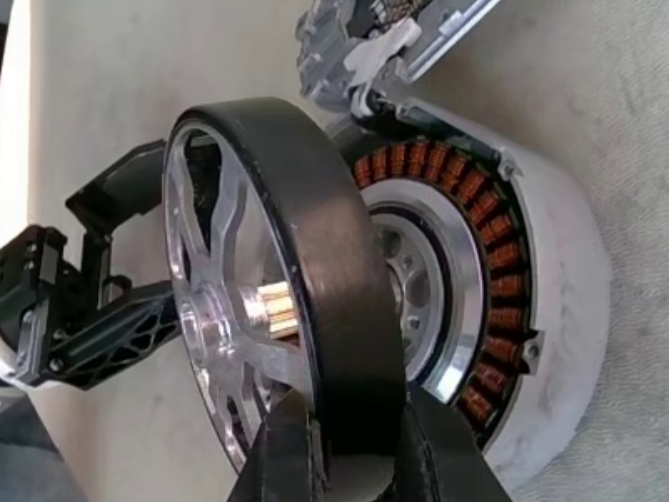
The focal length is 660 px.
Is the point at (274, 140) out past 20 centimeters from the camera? Nope.
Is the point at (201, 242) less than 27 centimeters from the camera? Yep.
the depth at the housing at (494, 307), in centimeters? 13.1 centimeters.
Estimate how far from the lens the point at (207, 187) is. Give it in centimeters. 14.0 centimeters.
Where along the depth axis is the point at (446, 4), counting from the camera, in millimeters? 152 millimeters.
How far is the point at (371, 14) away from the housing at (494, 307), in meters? 0.090 meters.
